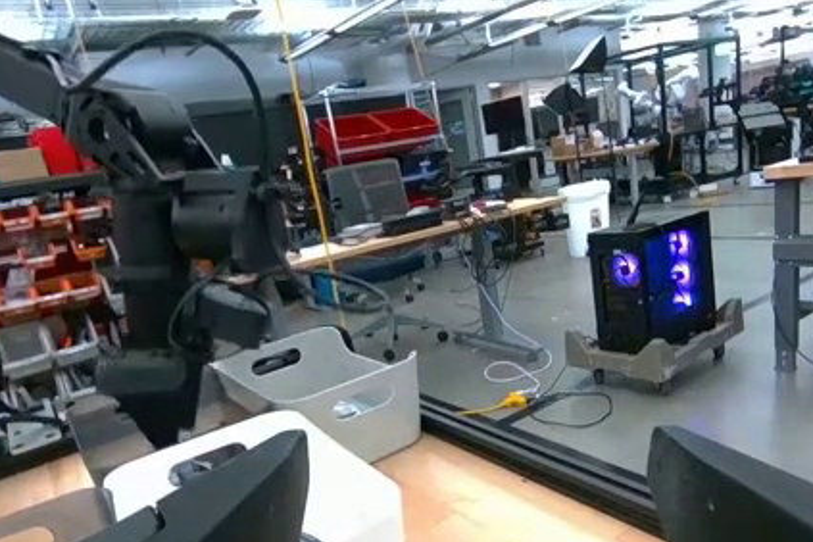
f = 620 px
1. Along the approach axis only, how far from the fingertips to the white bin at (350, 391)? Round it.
14 in.
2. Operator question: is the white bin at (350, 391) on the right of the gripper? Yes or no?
No.
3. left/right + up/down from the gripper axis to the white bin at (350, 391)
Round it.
Left: 2 in / down: 6 in.
